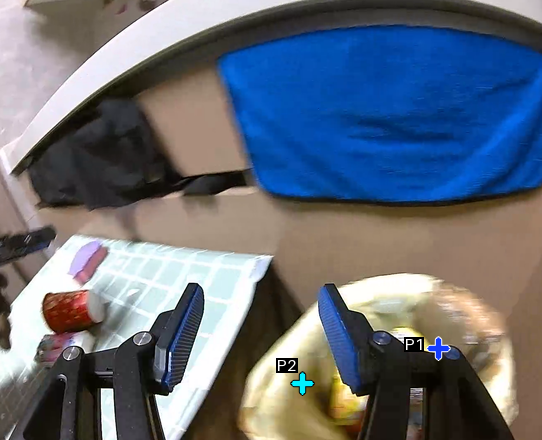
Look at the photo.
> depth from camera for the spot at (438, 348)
215 mm
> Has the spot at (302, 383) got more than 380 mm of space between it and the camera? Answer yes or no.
No
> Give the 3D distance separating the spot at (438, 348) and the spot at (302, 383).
163 mm
